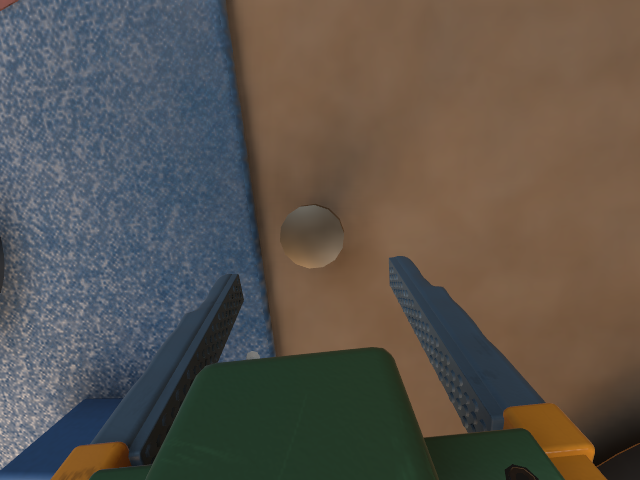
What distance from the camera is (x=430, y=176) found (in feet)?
0.771

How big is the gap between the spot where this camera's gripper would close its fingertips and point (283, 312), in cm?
11.8

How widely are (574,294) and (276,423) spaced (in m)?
0.295

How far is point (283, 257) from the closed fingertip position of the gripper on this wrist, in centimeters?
9.8

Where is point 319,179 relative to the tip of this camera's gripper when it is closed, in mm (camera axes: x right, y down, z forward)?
(2, -70, 77)

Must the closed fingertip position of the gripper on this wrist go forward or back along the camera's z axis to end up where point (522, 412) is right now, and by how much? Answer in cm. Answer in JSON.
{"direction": "back", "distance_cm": 9.9}

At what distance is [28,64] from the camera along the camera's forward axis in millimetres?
233

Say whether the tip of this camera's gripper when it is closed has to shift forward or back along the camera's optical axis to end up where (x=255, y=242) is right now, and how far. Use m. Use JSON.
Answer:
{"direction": "forward", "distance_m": 0.081}

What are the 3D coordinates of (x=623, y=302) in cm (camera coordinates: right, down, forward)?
(24.1, 5.0, 24.1)

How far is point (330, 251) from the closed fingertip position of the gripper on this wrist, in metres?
0.041

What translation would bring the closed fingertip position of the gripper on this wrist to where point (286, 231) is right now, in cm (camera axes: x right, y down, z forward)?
(-2.0, -2.7, 3.8)

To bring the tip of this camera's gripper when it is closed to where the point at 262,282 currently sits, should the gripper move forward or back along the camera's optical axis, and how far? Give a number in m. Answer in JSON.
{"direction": "forward", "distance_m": 0.089}

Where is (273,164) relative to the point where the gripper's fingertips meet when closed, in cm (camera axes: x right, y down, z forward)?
(-3.5, -8.2, 7.8)

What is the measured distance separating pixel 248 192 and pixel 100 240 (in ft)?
0.450

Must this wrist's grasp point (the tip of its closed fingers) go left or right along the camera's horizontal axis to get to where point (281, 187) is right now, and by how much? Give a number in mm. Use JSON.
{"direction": "left", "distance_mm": 29}

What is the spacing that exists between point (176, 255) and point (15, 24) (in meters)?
0.206

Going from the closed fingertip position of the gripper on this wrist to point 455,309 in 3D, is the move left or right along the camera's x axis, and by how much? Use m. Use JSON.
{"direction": "right", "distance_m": 0.052}

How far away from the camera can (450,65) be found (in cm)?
21.7

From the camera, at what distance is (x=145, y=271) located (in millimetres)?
261

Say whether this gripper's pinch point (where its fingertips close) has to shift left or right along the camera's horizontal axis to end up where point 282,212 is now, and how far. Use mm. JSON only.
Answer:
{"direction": "left", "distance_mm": 28}
